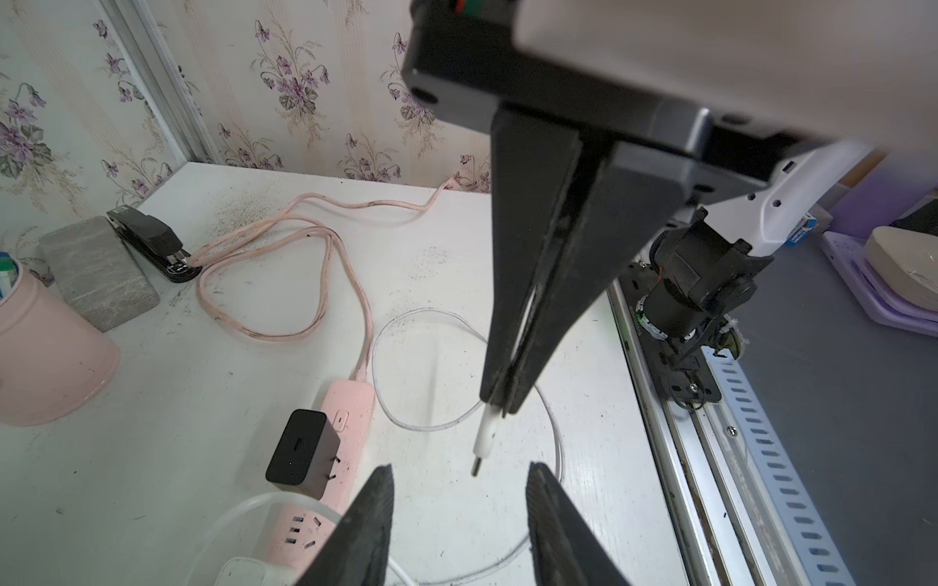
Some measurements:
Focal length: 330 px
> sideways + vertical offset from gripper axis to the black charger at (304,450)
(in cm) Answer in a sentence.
To center the black charger at (304,450) on the tool axis, the gripper moves 11.4 cm left and 11.5 cm down.
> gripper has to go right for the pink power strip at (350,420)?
No.
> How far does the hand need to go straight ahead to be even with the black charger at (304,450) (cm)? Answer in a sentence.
Ignoring sideways offset, the black charger at (304,450) is ahead of the fingertips along the tool axis by 9.8 cm.
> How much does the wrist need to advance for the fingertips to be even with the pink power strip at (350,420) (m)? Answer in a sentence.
Looking down the gripper's axis, the fingertips are behind the pink power strip at (350,420) by 0.156 m.
